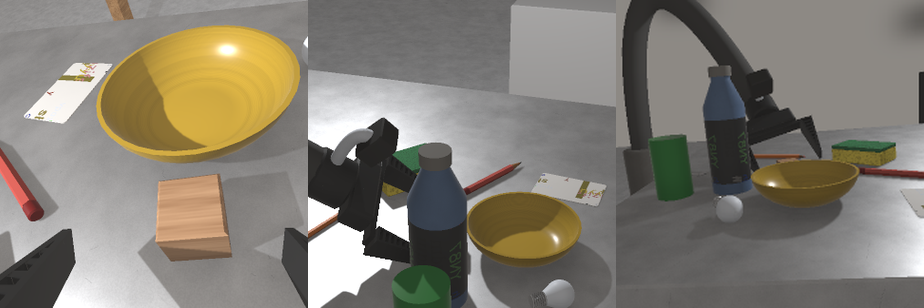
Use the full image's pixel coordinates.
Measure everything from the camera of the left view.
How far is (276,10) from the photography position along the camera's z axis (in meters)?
0.249

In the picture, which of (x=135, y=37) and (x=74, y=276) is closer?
(x=74, y=276)

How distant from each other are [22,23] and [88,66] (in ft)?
8.853

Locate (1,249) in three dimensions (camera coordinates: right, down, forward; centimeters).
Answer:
(-9.2, 5.8, 16.5)

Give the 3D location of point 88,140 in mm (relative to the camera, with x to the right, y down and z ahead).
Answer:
(-50, -10, 205)

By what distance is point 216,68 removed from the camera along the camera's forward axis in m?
0.201

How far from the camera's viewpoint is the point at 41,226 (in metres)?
0.167

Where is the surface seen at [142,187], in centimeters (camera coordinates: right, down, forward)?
(-0.7, 2.1, 16.3)

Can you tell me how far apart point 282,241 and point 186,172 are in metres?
0.065

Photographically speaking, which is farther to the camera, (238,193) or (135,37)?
(135,37)

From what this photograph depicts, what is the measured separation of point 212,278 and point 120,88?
142 millimetres

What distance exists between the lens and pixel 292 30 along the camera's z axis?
0.221m

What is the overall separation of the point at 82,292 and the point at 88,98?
0.166 m

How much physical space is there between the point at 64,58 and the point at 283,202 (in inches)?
11.18

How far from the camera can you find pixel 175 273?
12.5 cm

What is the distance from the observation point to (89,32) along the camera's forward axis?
1.115 ft

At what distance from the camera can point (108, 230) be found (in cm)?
15.1

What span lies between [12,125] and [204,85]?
18.0cm

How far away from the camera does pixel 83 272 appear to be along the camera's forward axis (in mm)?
140

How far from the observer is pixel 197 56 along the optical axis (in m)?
0.207
